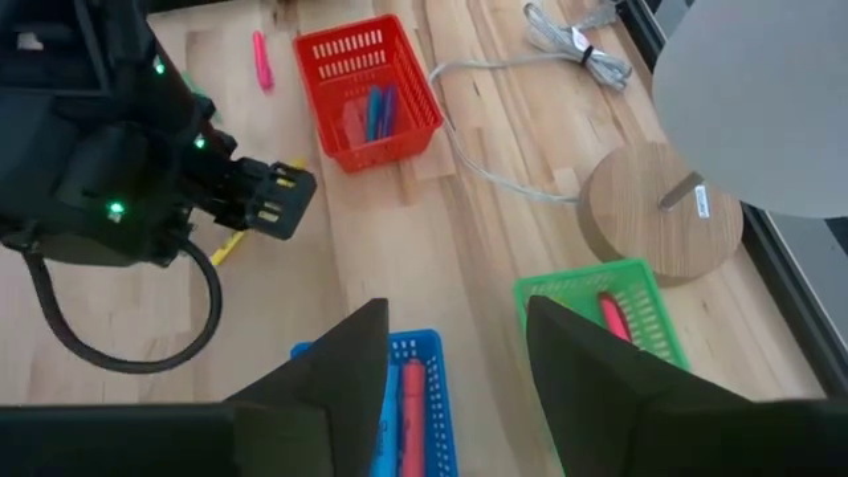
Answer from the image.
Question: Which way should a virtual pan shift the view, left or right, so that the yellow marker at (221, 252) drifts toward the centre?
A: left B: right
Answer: A

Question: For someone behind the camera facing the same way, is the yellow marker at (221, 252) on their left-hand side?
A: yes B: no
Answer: A

